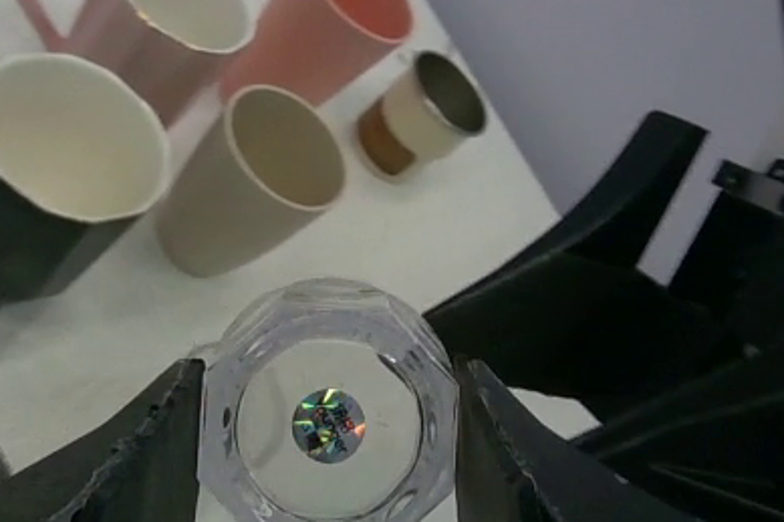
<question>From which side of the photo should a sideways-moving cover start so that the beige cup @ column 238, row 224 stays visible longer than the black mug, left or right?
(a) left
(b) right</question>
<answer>a</answer>
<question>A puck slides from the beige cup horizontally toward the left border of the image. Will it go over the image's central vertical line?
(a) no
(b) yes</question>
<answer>a</answer>
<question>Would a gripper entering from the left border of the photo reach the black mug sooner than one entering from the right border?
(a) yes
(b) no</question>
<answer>a</answer>
